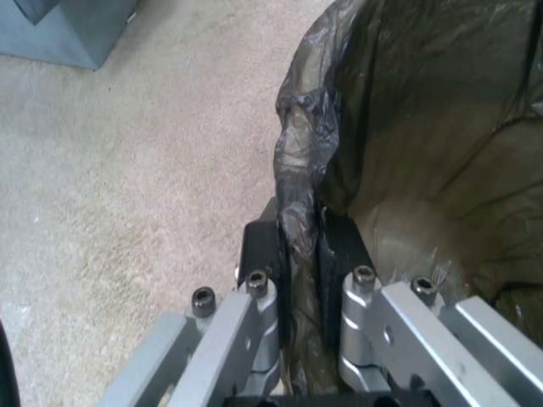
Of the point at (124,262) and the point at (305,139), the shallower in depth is the point at (305,139).
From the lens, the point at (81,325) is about 12.6 in away.
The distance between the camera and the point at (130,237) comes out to 14.0 in.
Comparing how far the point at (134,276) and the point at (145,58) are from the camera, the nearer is the point at (134,276).
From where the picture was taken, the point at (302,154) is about 5.1 in away.
